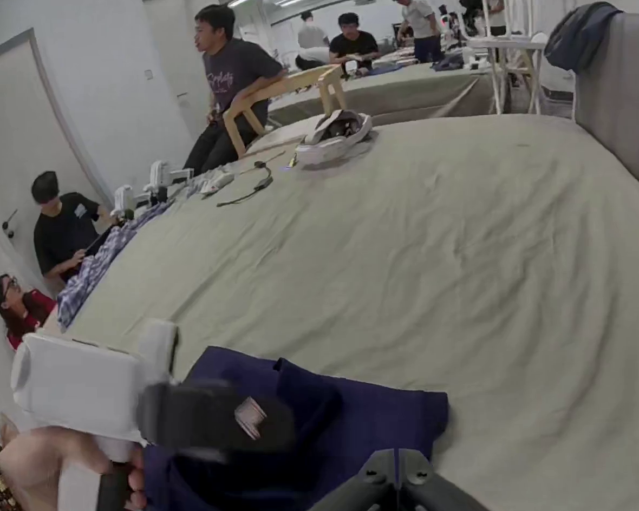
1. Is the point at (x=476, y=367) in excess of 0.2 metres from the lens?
Yep
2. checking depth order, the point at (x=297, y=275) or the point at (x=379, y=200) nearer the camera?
The point at (x=297, y=275)
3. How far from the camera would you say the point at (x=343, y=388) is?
Around 0.287 metres
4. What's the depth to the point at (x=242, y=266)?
Around 0.571 metres
